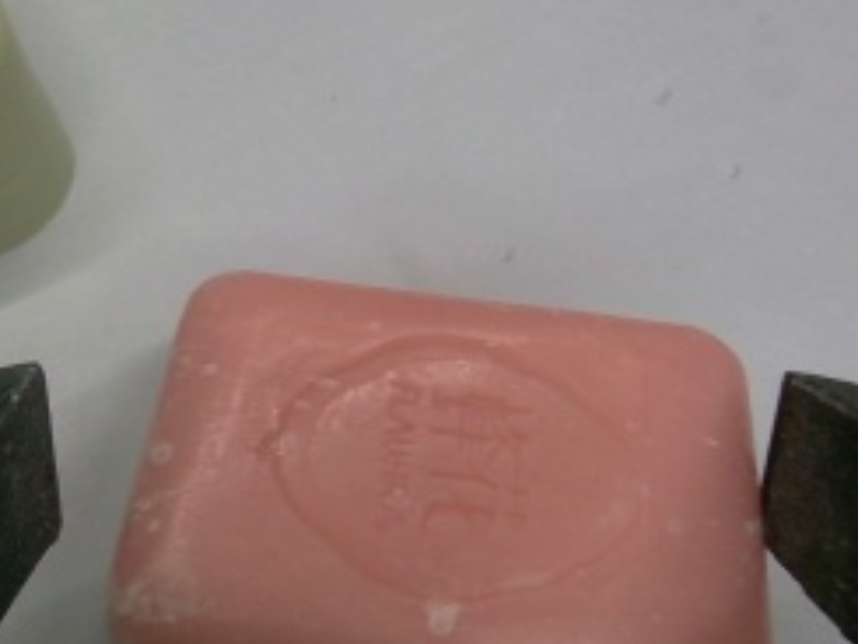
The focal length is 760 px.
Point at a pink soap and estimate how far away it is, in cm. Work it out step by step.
Pixel: (446, 526)
Endpoints: (141, 466), (762, 547)
Size in the image = √((762 - 141)² + (547 - 466)²) = 626 px
Physical size ≈ 7.3 cm
Distance = focal length · physical size / size in the image = 760 · 7.3 / 626 = 8.9 cm
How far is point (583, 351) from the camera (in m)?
0.099
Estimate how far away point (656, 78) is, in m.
0.161
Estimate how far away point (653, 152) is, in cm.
15.1
